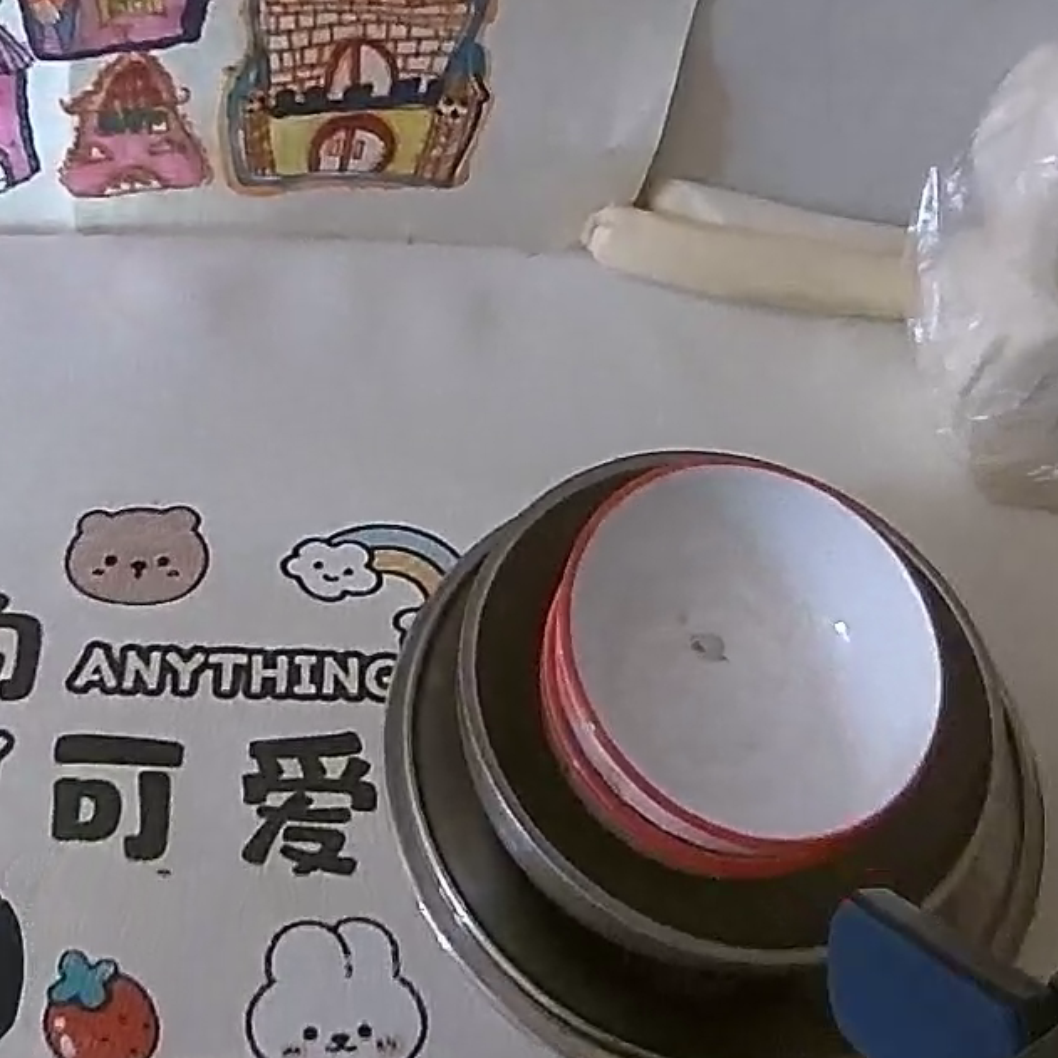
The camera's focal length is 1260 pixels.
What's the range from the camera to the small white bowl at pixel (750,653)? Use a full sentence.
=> From the viewpoint of this photo, the small white bowl at pixel (750,653) is 29.6 cm away.
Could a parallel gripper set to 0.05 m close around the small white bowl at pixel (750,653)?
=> no
